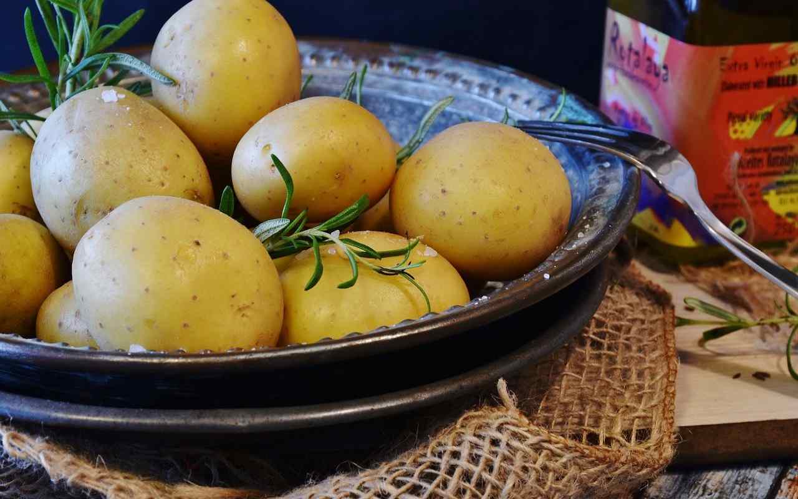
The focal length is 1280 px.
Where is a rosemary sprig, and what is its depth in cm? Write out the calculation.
Position in the image: (325, 236)
Endpoints: (222, 197), (429, 298)
Size in the image = sqrt((429 - 222)^2 + (298 - 197)^2) = 230 px
True size: about 7.1 cm
Distance = focal length * true size / size in the image = 1280 * 7.1 / 230 = 39.5 cm
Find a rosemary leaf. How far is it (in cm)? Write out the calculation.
Position in the image: (122, 64)
Endpoints: (80, 60), (176, 82)
Size in the image = sqrt((176 - 80)^2 + (82 - 60)^2) = 98 px
True size: about 3.3 cm
Distance = focal length * true size / size in the image = 1280 * 3.3 / 98 = 43.1 cm
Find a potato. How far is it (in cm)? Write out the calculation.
Position in the image: (176, 279)
Endpoints: (73, 260), (281, 299)
Size in the image = sqrt((281 - 73)^2 + (299 - 260)^2) = 212 px
True size: about 6.0 cm
Distance = focal length * true size / size in the image = 1280 * 6.0 / 212 = 36.2 cm
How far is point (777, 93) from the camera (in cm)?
51.9
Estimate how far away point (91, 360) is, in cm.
35.1
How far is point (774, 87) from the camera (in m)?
0.52
